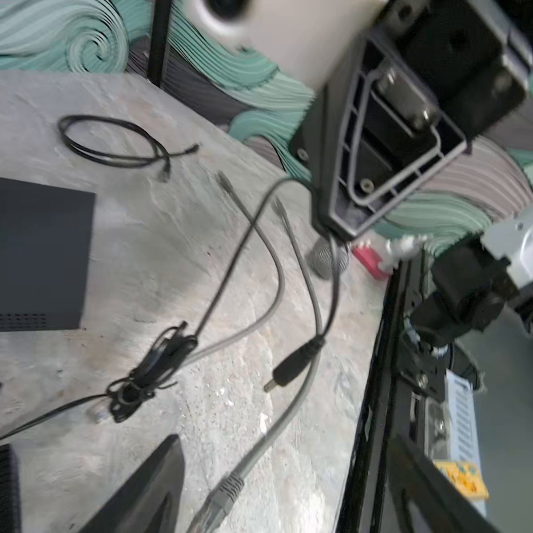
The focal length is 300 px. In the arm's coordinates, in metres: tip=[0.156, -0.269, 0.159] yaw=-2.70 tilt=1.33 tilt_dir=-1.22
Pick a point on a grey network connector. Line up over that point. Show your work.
Grey network connector: pixel (220, 499)
Going straight down, the gripper lands: below the image
Offset right in the image: about 0.009 m
Offset up in the image: about 0.024 m
Image right, in the arm's axes = (cos(yaw), sin(yaw)) = (cos(-2.70), sin(-2.70)) = (-0.904, -0.427)
Image up, in the arm's axes = (-sin(yaw), cos(yaw)) = (0.427, -0.904)
Move = offset right * image right + offset up * image up = 0.009 * (-0.904, -0.427) + 0.024 * (0.427, -0.904) = (0.002, -0.026) m
Goal = tip + move = (0.156, -0.269) + (0.002, -0.026) = (0.158, -0.295) m
Length of the move = sqrt(0.002^2 + (-0.026)^2) = 0.026 m
Lined up before the move (within 0.02 m)? 0.026 >= 0.02, so no
